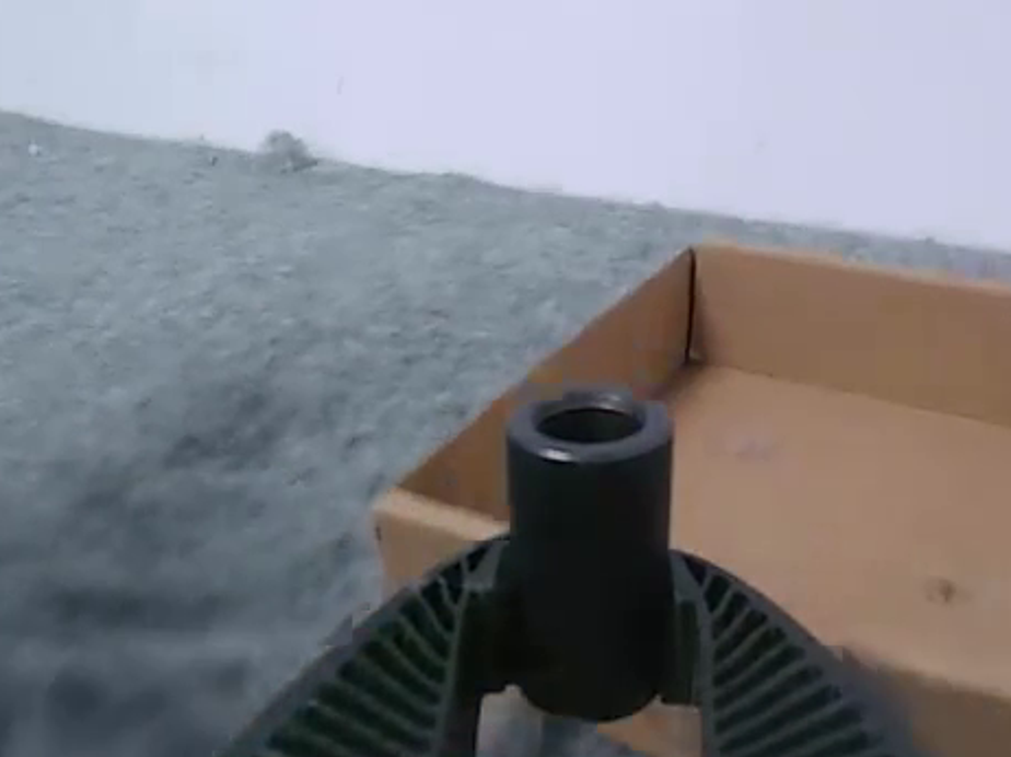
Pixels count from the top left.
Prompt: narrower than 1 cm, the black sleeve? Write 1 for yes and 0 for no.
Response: 0

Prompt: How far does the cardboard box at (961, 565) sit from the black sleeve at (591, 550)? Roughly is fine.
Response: ~17 cm

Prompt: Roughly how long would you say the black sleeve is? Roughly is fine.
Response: ~4 cm

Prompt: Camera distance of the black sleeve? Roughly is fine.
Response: ~11 cm

